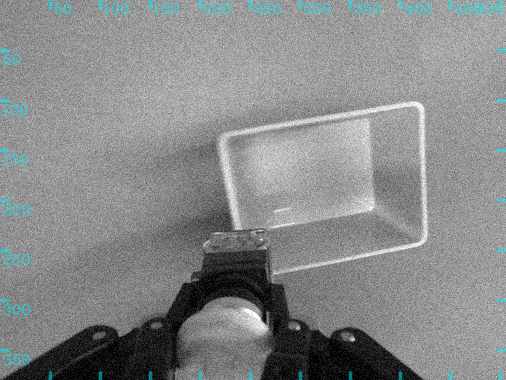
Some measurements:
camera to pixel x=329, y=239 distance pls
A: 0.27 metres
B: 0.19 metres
A
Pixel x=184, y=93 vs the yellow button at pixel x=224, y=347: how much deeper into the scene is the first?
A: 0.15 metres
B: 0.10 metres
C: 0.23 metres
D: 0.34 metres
A
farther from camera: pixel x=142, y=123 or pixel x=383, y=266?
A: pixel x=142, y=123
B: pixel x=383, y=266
B
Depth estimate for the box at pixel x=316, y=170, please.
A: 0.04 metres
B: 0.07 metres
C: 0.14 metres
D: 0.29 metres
D
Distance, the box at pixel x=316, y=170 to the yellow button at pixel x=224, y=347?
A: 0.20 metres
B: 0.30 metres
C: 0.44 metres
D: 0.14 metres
A
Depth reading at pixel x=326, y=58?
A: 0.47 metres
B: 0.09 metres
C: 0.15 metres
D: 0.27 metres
D
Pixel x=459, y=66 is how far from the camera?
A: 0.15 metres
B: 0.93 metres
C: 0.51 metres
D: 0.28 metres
D
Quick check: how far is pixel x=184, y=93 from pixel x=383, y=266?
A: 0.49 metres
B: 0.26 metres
B
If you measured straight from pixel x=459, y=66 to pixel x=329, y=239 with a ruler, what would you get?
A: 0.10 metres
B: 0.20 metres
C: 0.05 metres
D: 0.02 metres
B
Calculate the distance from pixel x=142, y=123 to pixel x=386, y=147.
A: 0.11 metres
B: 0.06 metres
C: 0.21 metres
C
